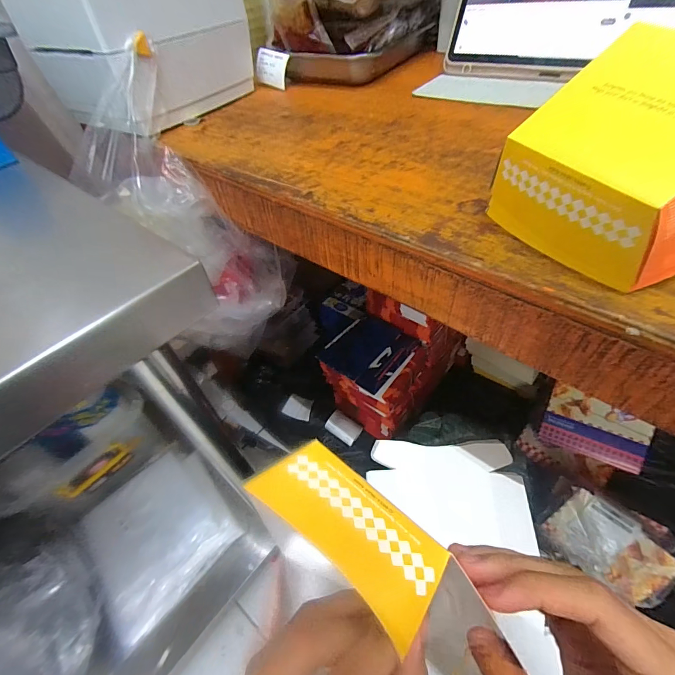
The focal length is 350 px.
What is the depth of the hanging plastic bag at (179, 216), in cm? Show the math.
Opposite edges: (101, 96), (259, 337)
True size ~ 38.5 cm
Size in pixels = sqrt((259 - 101)**2 + (337 - 96)**2) = 288 px
Distance = focal length * true size / size in pixels = 350 * 38.5 / 288 = 46.8 cm
